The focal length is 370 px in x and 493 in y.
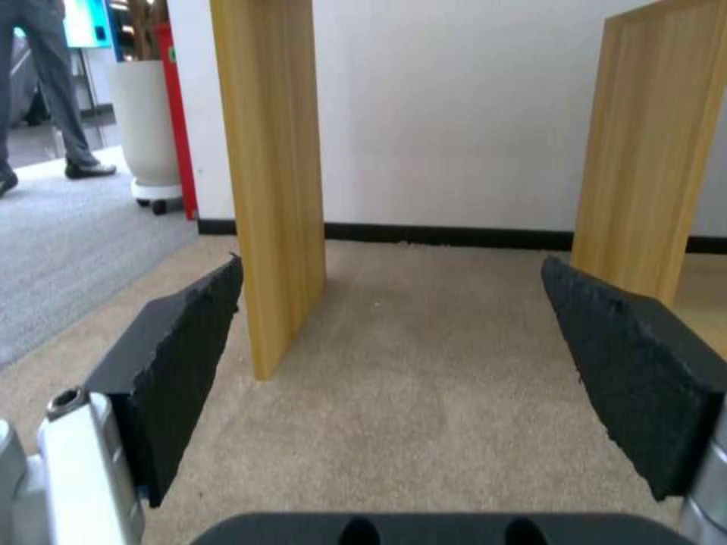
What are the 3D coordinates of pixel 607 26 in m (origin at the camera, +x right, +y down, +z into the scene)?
(0.501, -0.378, 0.746)

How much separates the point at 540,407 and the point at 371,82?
855 millimetres

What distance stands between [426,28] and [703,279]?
2.703ft

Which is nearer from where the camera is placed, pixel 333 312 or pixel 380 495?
pixel 380 495

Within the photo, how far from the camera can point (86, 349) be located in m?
0.824

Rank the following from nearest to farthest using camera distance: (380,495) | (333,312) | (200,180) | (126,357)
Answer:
(126,357)
(380,495)
(333,312)
(200,180)

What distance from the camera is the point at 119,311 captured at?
3.140 feet

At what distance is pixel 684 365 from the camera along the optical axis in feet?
0.248

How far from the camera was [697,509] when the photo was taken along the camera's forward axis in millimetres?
75

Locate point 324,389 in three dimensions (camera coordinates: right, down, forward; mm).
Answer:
(-75, 165, 694)

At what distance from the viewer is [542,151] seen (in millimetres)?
1095

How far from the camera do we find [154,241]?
138.1 cm

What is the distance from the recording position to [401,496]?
51.2cm

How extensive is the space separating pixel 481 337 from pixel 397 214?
1.715ft

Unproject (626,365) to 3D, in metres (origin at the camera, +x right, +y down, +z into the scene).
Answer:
(0.065, 0.017, 0.089)

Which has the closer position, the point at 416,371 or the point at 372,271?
the point at 416,371

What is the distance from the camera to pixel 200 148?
1.333 m

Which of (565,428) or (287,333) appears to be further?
(287,333)

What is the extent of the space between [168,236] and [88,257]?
260mm

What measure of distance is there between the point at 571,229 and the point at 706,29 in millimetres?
707

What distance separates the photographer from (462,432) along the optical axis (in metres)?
0.596

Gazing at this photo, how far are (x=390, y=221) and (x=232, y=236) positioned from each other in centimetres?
59.0

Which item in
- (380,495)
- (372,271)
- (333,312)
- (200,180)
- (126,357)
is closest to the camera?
(126,357)
